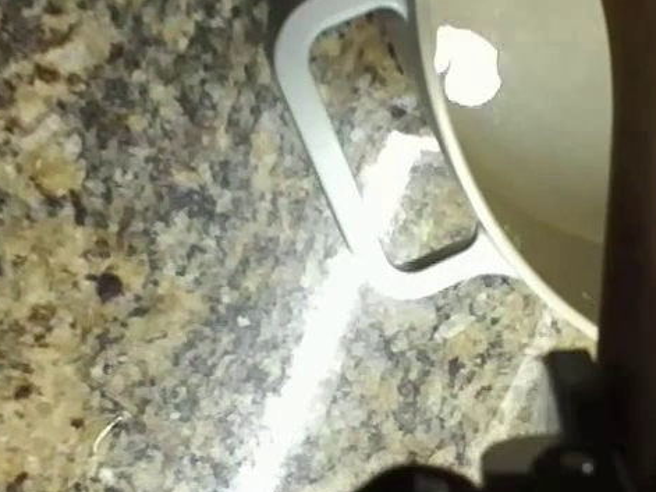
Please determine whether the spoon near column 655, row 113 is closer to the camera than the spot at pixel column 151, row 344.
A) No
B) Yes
B)
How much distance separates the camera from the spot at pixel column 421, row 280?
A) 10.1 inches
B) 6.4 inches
A)
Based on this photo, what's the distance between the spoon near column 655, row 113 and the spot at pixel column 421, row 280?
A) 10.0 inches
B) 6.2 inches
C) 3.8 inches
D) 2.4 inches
C)
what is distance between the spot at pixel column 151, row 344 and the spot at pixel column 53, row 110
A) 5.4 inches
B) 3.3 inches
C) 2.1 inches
B)
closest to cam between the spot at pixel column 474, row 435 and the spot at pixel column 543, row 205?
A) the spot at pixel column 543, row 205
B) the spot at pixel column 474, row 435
A)
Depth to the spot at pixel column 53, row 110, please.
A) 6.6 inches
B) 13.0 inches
B)
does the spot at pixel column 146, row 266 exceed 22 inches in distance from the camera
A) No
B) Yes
A)
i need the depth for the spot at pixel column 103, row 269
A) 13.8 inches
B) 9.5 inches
A)
